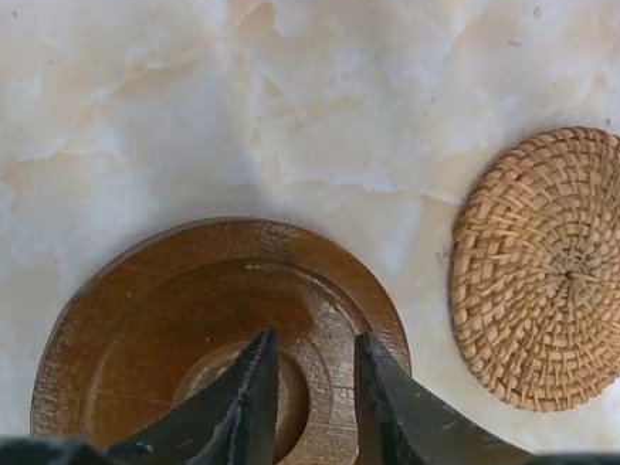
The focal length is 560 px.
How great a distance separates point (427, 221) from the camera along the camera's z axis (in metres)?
0.183

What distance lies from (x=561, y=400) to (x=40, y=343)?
18.4cm

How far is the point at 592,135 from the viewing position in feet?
0.659

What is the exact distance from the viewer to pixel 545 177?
19.4cm

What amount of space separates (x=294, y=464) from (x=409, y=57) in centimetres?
13.0

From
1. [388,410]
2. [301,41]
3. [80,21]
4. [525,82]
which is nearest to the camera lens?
[388,410]

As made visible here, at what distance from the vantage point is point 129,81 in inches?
5.74

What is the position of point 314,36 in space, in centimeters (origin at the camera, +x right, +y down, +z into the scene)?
(0.1, -5.6, 16.4)

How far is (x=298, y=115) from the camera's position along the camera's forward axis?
0.164m

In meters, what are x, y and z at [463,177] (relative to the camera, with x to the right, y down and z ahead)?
(0.051, -0.018, 0.187)

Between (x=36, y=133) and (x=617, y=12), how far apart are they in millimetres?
200

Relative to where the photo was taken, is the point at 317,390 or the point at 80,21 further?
the point at 317,390

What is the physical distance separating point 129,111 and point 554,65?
14.4cm

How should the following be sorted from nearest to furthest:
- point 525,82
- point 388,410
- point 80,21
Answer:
point 388,410 < point 80,21 < point 525,82

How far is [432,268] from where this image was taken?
0.608 ft

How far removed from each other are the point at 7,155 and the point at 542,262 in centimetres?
17.2

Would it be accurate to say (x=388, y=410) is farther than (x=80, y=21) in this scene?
No

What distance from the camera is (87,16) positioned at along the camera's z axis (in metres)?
0.141

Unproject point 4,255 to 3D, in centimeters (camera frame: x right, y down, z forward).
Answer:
(-7.6, 0.6, 13.7)

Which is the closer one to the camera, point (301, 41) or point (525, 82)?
point (301, 41)

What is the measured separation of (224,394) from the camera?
0.320 ft

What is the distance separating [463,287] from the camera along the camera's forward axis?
0.607ft
